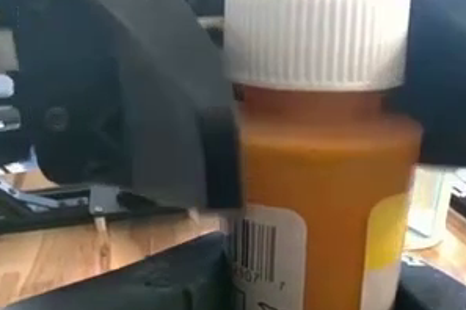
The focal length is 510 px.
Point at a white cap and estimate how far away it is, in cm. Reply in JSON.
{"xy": [316, 30], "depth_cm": 6.6}
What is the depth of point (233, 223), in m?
0.076
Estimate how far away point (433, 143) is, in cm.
7.5
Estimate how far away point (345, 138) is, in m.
0.068
